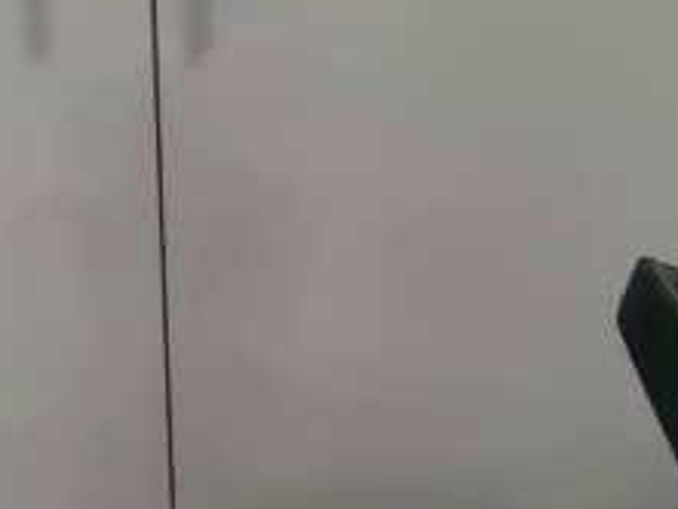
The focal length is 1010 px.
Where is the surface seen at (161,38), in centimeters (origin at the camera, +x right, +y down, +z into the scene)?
(-7.9, -9.5, 44.5)

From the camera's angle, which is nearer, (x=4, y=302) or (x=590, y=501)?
(x=4, y=302)

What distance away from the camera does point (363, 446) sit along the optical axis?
61.3 centimetres

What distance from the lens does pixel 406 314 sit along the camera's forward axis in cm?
55.2

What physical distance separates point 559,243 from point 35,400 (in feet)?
0.988

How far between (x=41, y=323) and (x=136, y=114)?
0.463 feet

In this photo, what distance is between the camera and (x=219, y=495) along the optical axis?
634 millimetres

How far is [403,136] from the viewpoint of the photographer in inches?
19.11

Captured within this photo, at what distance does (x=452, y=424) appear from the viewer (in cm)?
60.6

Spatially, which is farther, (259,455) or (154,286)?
(259,455)

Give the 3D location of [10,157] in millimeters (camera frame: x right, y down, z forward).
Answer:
(-158, -47, 471)

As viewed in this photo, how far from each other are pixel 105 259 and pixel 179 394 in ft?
0.340

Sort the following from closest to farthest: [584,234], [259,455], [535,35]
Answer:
[535,35] < [584,234] < [259,455]

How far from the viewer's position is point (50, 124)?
464 mm

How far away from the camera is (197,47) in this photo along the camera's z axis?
0.448m

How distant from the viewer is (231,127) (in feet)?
1.557

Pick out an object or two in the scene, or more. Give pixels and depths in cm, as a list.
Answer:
- doors [431,179]: 50.1 cm

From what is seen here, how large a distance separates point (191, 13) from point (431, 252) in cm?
17.4
